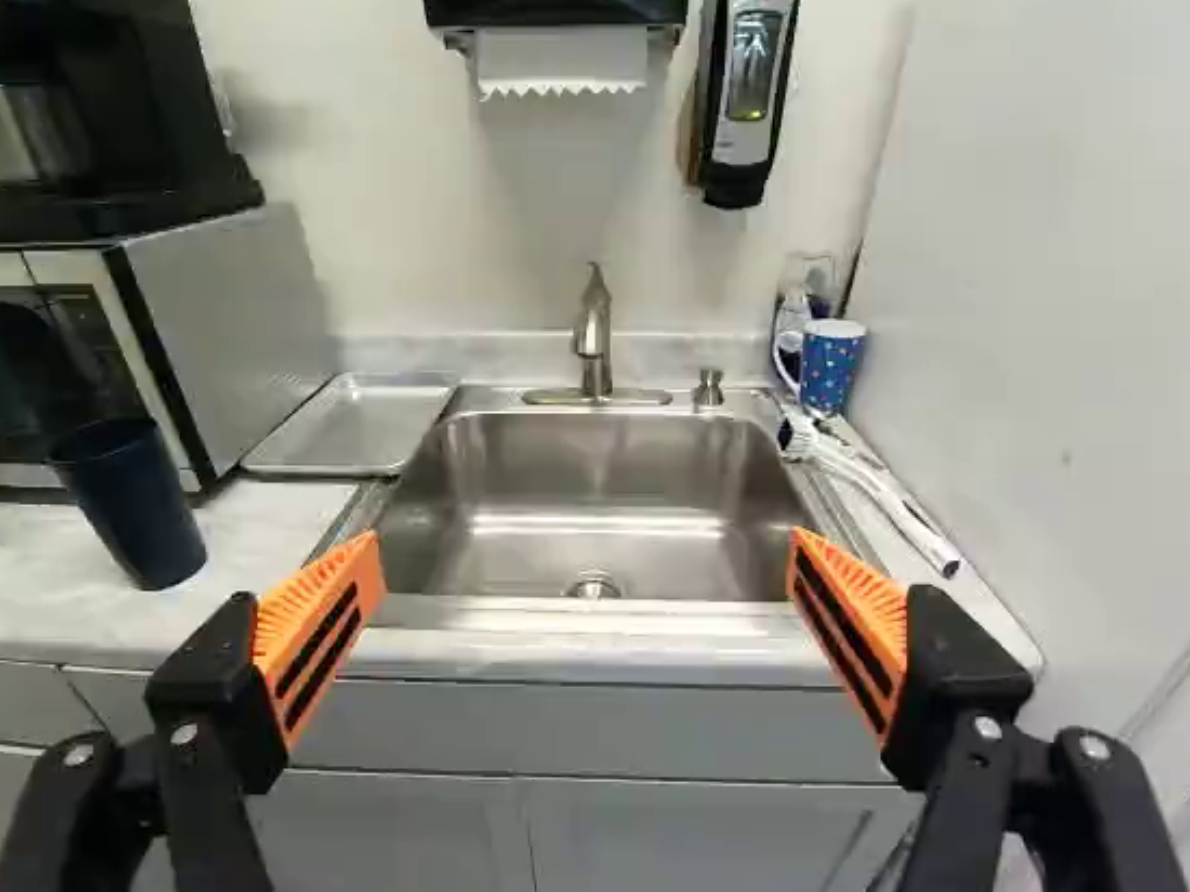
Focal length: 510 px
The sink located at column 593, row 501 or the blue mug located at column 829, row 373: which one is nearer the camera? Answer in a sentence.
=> Comparing the sink located at column 593, row 501 and the blue mug located at column 829, row 373, the smaller distance from the camera belongs to the blue mug.
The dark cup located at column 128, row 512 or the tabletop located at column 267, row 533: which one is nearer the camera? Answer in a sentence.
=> Comparing the dark cup located at column 128, row 512 and the tabletop located at column 267, row 533, the smaller distance from the camera belongs to the dark cup.
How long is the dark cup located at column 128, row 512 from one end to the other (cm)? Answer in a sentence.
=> Lengthwise, the dark cup located at column 128, row 512 comes in at around 17.8 centimeters.
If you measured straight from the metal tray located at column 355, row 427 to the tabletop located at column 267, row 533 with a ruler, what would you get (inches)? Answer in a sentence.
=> The tabletop located at column 267, row 533 lies at a distance from the metal tray located at column 355, row 427 of about 9.8 inches.
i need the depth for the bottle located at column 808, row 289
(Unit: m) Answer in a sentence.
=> The z-distance from the camera to the bottle located at column 808, row 289 is 0.852 meters.
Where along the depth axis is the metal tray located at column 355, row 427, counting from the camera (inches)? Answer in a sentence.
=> The estimated depth of the metal tray located at column 355, row 427 from the camera is 32.1 inches.
